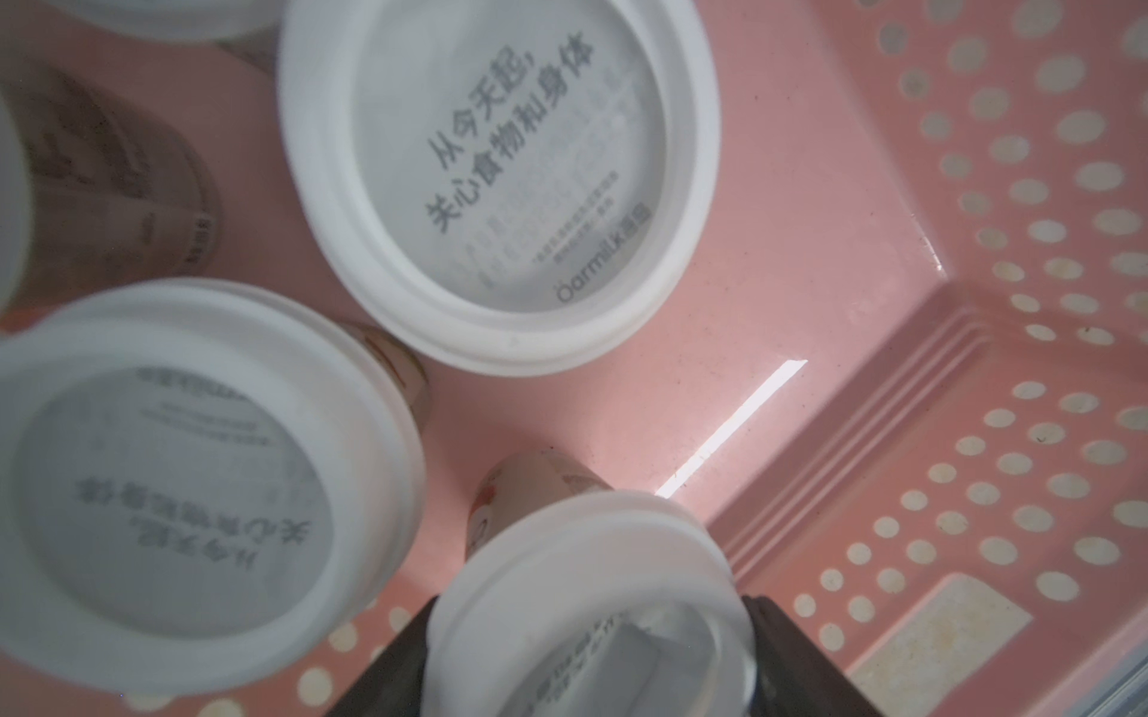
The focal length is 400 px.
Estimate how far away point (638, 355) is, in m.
0.15
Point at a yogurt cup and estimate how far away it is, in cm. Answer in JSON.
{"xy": [500, 135], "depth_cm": 5.9}
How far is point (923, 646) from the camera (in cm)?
21.1
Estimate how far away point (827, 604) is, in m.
0.16
